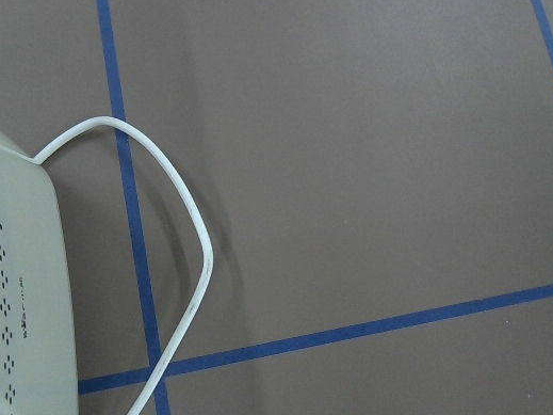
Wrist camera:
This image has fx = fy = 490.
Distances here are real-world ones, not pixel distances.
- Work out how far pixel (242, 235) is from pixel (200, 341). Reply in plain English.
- Looks like 9.2 cm.
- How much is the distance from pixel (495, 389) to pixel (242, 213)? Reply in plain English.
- Around 25.4 cm, point to point.
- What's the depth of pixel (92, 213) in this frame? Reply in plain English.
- About 39.7 cm.
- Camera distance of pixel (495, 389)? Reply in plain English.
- Maybe 41.3 cm.
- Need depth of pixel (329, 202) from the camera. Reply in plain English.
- 42.5 cm or so.
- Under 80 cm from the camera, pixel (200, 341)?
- yes
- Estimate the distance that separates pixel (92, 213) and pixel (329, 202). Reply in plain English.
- Close to 19.8 cm.
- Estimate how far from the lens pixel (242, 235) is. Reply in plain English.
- Maybe 41.0 cm.
